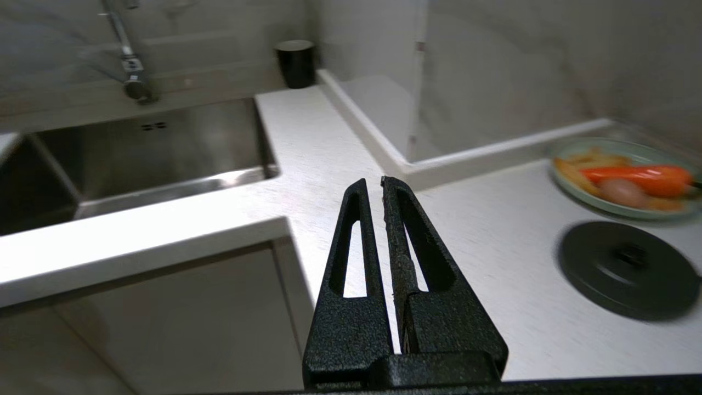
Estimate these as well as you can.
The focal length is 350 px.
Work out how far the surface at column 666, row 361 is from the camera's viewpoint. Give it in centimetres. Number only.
32.9

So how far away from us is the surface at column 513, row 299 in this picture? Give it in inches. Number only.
15.4

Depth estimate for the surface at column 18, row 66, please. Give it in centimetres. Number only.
78.7

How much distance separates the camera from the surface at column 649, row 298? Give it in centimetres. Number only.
37.2

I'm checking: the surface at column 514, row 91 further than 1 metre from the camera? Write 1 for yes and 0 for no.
0

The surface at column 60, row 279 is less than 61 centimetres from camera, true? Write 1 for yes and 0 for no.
1

